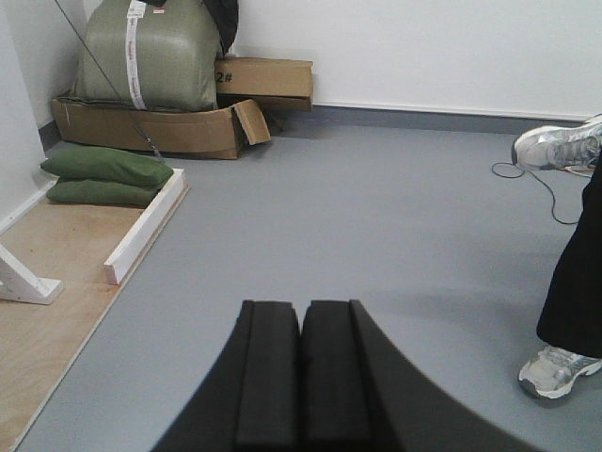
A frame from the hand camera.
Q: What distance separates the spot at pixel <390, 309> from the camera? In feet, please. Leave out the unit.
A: 4.7
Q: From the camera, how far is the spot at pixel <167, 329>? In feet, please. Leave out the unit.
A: 4.4
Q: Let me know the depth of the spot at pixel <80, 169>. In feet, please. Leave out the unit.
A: 6.0
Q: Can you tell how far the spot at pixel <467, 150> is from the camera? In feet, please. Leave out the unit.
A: 8.0
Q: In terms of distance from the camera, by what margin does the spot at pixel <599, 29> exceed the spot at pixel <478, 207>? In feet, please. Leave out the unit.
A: 1.0
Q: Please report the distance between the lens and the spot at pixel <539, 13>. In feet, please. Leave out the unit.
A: 7.4
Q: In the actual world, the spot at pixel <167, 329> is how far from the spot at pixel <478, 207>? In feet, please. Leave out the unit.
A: 4.3
